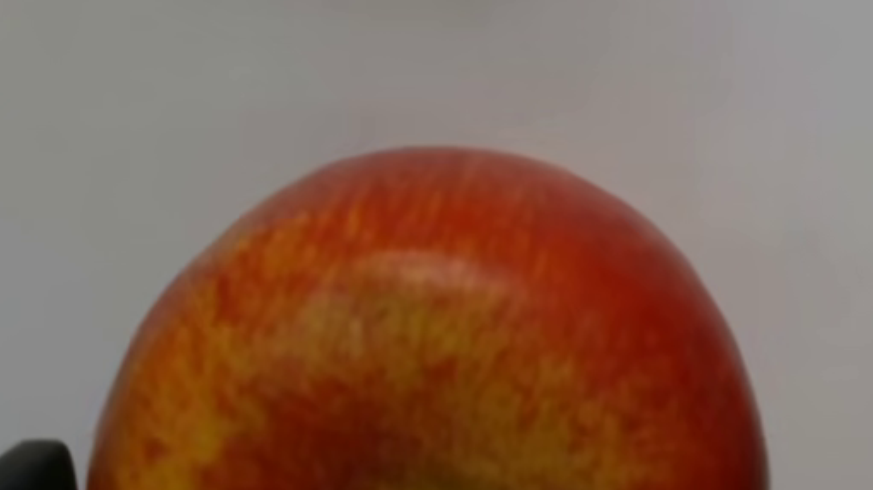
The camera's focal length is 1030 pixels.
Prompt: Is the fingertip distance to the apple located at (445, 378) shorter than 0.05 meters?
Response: Yep.

